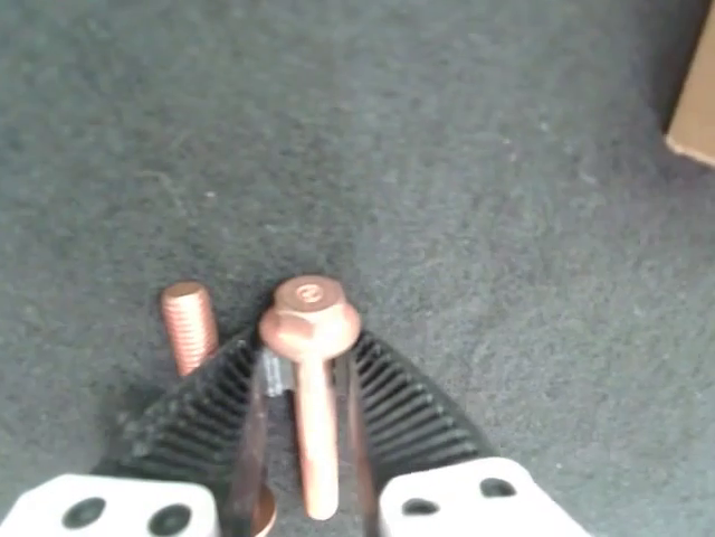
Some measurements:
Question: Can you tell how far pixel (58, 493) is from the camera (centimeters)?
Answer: 7.2

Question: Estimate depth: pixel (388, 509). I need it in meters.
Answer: 0.074

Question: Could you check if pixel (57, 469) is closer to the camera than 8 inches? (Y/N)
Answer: Y.

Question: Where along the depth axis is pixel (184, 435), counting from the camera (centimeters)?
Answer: 8.8

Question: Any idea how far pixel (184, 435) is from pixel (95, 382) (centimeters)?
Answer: 6.5

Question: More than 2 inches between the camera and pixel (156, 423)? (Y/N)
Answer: Y.

